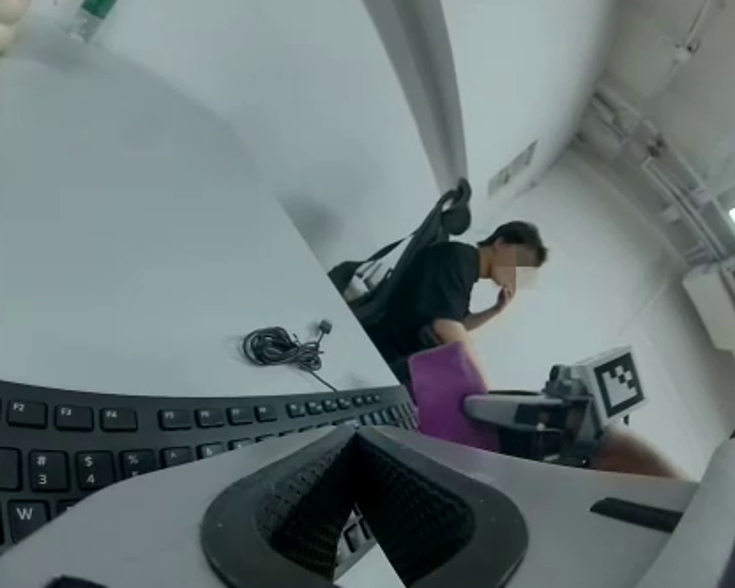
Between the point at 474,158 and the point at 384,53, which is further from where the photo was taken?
the point at 474,158

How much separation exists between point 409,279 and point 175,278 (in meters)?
0.82

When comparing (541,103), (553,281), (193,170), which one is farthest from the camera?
(553,281)

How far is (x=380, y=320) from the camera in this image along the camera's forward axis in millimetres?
984

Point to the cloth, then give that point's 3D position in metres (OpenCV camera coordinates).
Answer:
[440, 392], at (0.085, 0.113, 0.292)

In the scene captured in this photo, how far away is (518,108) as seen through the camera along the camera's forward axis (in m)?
1.26

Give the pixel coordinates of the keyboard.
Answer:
(41, 449)

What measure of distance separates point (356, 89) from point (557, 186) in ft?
8.57

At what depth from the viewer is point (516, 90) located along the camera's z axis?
3.665 feet

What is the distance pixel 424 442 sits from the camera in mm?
95

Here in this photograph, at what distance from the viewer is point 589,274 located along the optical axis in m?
2.23

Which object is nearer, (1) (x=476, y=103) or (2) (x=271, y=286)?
(2) (x=271, y=286)

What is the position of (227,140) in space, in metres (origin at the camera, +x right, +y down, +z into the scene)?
(-0.340, -0.382, 0.555)

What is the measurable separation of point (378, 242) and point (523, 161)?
141.0 centimetres

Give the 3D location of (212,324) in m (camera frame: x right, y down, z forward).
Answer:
(-0.123, 0.024, 0.192)

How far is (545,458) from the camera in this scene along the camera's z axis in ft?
0.73

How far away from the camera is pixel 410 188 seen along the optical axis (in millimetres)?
1586

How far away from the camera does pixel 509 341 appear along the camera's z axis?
2388 millimetres

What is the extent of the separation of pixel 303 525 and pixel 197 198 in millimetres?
351
